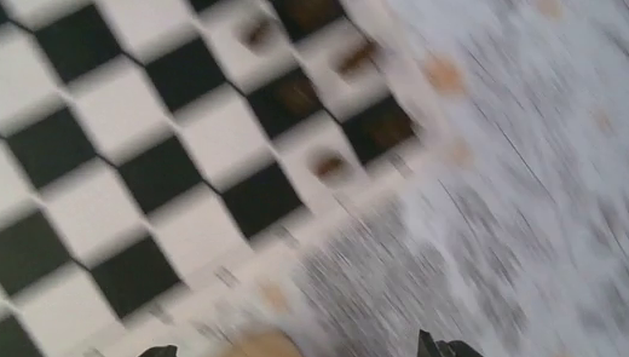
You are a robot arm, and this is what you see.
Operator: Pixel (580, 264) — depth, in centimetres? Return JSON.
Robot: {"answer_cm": 31.4}
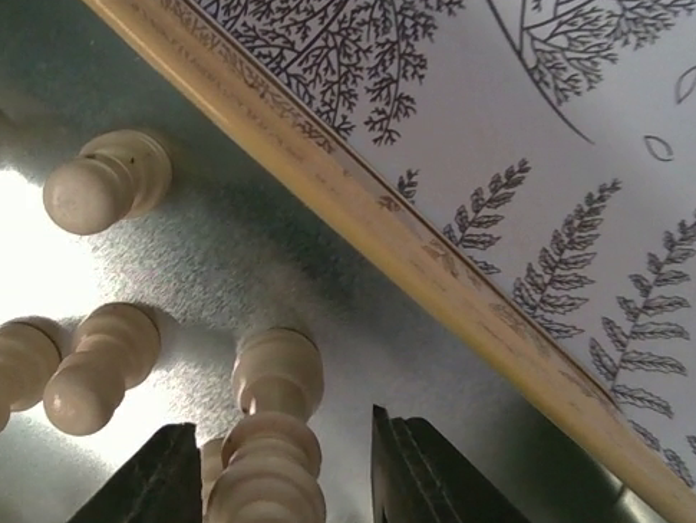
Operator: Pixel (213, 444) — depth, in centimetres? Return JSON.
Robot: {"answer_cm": 12.5}
